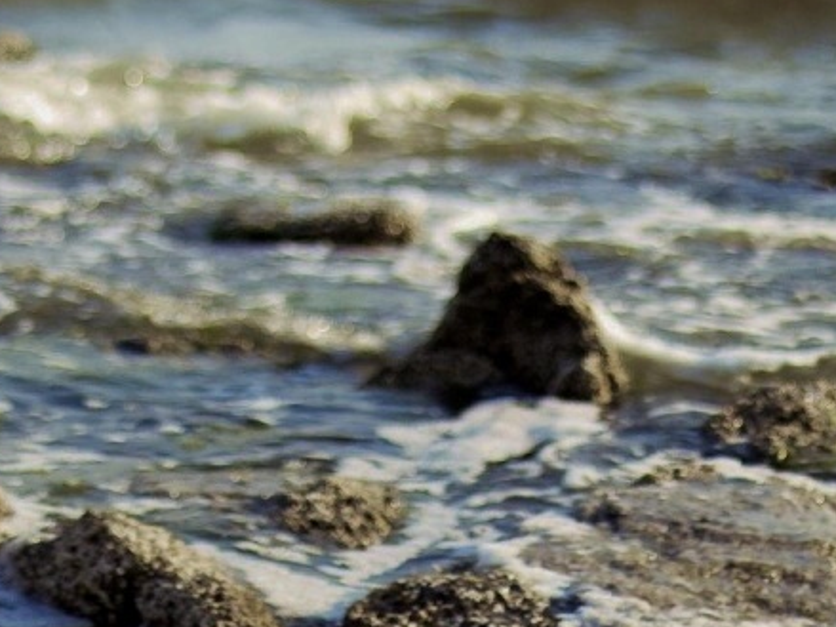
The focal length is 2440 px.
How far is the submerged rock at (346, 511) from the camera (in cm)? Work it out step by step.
Opposite edges: (270, 501), (404, 524)
Actual size ≈ 35.2 cm
Size in pixels = √((404 - 270)² + (524 - 501)²) = 136 px
Depth = focal length × actual size / size in pixels = 2440 × 35.2 / 136 = 631.5 cm
